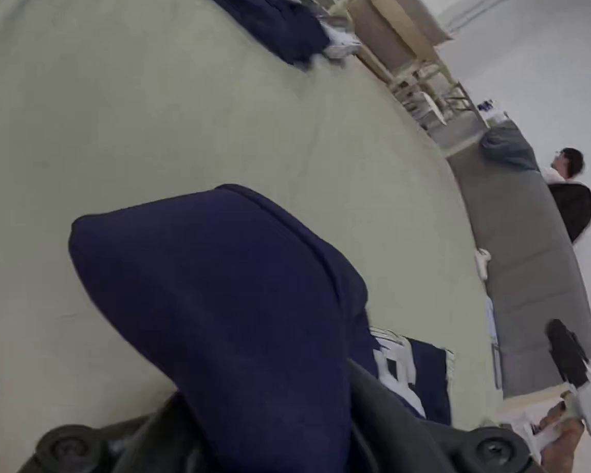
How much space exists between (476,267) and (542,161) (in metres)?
1.986

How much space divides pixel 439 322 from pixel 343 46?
2.268ft

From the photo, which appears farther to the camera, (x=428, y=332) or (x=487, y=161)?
(x=487, y=161)

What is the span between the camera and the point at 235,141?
32.8 centimetres

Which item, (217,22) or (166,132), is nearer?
(166,132)

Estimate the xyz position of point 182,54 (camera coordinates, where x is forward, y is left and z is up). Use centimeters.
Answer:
(31.9, 15.0, 24.0)

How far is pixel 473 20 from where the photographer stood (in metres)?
2.521

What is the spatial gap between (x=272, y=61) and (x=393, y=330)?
0.494 m

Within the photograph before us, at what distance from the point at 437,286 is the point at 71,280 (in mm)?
631

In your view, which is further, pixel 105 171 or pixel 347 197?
pixel 347 197

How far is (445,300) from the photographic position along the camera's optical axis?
602 mm

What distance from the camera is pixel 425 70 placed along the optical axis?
260.2cm

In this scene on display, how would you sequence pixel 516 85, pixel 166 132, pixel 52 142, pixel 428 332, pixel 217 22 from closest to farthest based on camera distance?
1. pixel 52 142
2. pixel 166 132
3. pixel 217 22
4. pixel 428 332
5. pixel 516 85

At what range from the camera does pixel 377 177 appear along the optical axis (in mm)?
561

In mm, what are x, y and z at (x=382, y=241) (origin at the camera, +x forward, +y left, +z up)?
(479, -145, -10)

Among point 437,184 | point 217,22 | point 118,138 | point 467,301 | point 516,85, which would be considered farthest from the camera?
point 516,85

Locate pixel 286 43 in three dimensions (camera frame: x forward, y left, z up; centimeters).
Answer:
(46.7, 1.5, 35.7)

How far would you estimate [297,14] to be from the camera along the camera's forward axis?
47.6cm

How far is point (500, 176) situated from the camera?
1.053 meters

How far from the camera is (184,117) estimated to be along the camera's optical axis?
0.288m

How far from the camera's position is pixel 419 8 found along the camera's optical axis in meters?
0.923

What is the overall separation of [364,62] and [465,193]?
809 mm

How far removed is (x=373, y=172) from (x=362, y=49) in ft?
3.384
